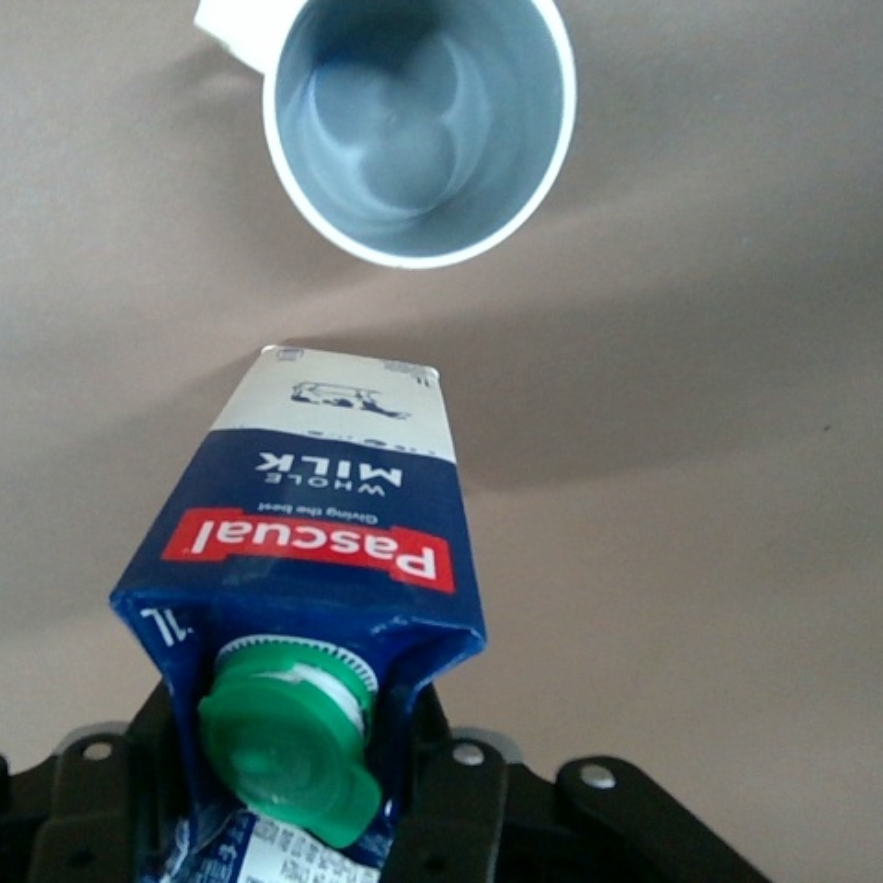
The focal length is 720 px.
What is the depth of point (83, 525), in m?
0.347
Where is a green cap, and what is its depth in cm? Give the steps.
Position in the image: (287, 707)
Opposite edges: (285, 639), (292, 823)
Span in the image = √((292 - 285)² + (823 - 639)²) = 184 px
True span ≈ 3.2 cm
Distance = focal length × true span / span in the image = 720 × 3.2 / 184 = 12.5 cm
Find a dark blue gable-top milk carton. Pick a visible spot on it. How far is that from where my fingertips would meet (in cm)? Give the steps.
Where the fingertips would meet: at (299, 719), depth ≈ 16.4 cm
Dark blue gable-top milk carton: at (295, 593), depth ≈ 12.3 cm
Forward = object depth - fingertip depth = 12.3 - 16.4 = -4.1 cm
Right of the fingertips ≈ 0.2 cm
Down from the fingertips ≈ -3.7 cm
Total distance = √(forward² + right² + down²) = √((-4.1)² + 0.2² + (-3.7)²) = 5.5 cm
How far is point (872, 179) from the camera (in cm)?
28.3
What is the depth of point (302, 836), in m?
0.133
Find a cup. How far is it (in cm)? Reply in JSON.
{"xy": [422, 114], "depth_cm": 27.3}
